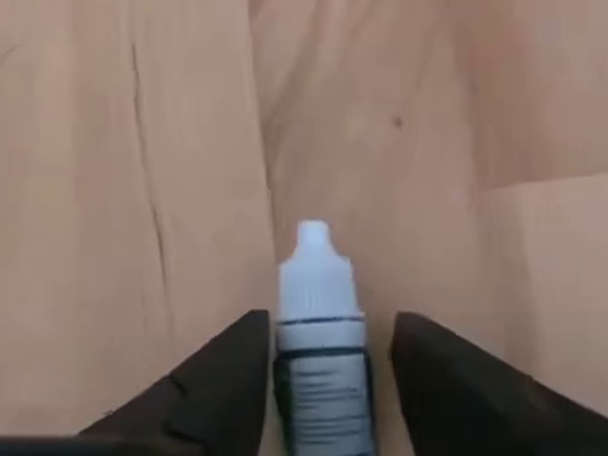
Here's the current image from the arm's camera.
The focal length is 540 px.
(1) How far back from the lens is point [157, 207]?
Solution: Roughly 4.9 inches.
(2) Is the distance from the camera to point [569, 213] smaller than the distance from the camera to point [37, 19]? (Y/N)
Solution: Y
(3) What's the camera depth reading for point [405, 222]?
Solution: Roughly 4.6 inches from the viewpoint.
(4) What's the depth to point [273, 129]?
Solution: 4.9 inches or so.
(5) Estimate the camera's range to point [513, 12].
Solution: The camera is 4.9 inches from point [513, 12].
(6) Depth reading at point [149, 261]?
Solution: About 4.8 inches.
